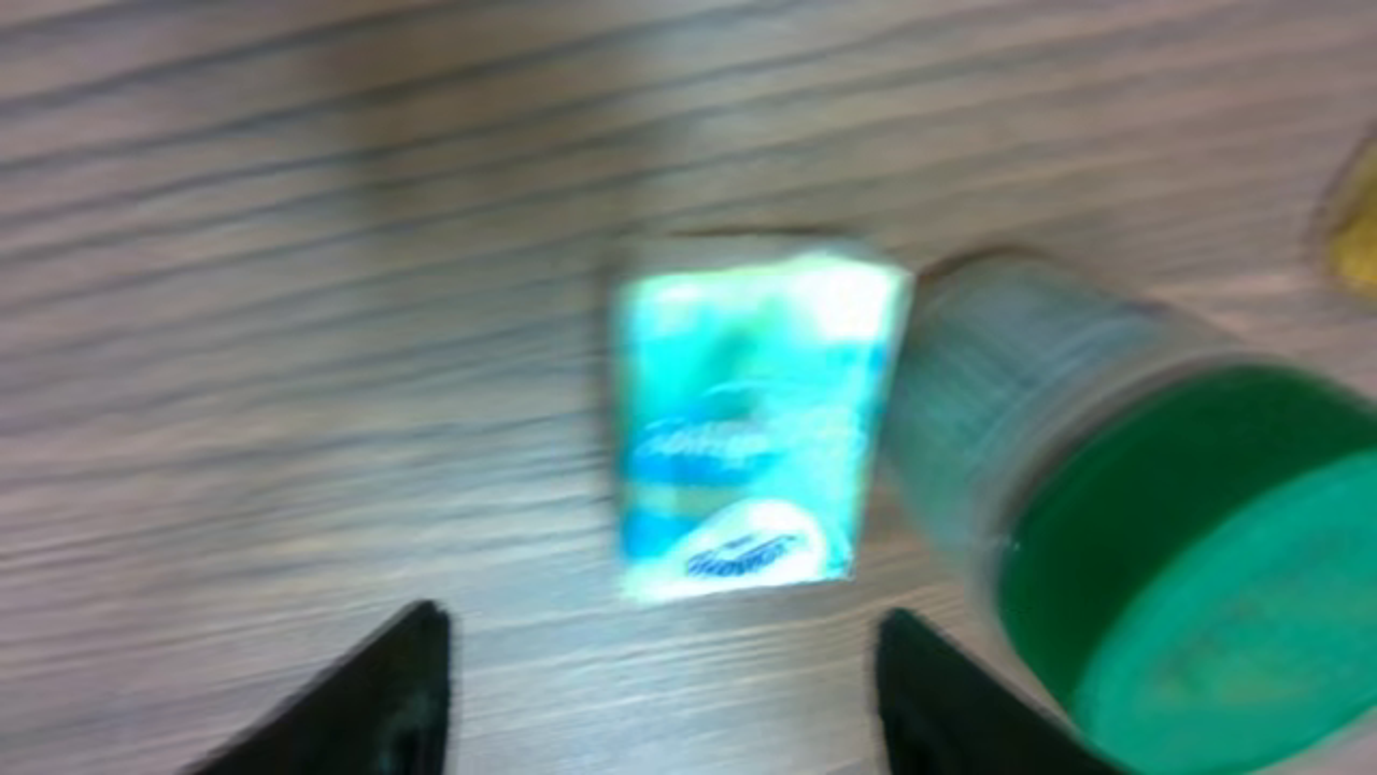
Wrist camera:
If the green lid were in the middle of the frame, which direction, right or left, would the camera turn to put the green packet @ (758, 323) there instead?
A. right
B. left
B
If you tore the picture into two strips with a vertical tear separating the green packet @ (758, 323) from the green lid, which strip would the green lid be on, the right or left strip?
A. right
B. left
A
